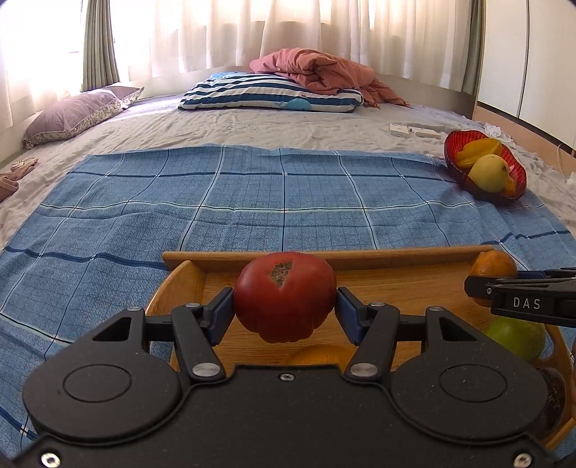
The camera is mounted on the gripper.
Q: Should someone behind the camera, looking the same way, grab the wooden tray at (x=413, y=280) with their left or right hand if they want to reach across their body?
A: left
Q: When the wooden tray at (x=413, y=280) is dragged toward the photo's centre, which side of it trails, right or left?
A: right
